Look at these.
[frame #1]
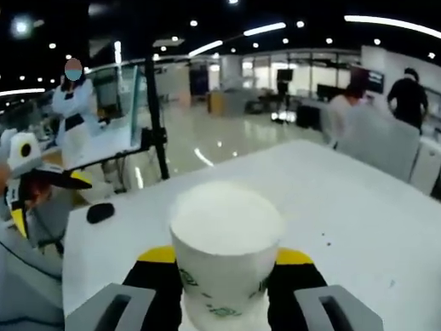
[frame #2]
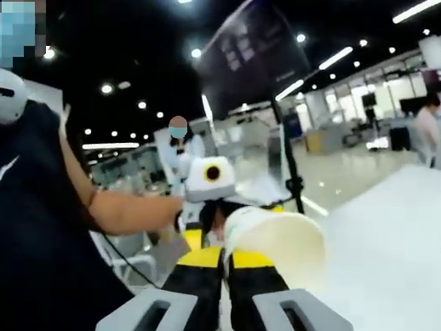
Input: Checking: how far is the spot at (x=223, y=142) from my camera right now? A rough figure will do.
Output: About 685 cm.
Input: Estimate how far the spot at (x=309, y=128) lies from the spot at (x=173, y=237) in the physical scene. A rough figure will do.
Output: It's about 564 cm.
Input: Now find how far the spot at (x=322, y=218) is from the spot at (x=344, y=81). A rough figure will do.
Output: About 617 cm apart.
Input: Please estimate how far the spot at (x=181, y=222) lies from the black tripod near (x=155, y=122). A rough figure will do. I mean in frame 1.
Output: Somewhere around 65 cm.
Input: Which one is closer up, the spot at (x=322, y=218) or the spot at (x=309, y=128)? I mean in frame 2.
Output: The spot at (x=322, y=218) sits closer.
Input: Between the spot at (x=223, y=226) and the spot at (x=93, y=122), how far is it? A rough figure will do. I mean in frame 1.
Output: Best guess: 174 cm.
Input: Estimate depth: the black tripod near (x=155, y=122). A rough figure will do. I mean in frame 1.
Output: I'd estimate 65 cm.
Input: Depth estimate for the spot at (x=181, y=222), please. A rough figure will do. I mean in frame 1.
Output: It's 7 cm away.
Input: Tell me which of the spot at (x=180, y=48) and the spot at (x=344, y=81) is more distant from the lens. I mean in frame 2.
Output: The spot at (x=344, y=81).
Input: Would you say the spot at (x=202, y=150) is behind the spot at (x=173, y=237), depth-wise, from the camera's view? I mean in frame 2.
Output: Yep.
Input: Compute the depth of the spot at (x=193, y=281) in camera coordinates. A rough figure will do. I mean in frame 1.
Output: Close to 7 cm.
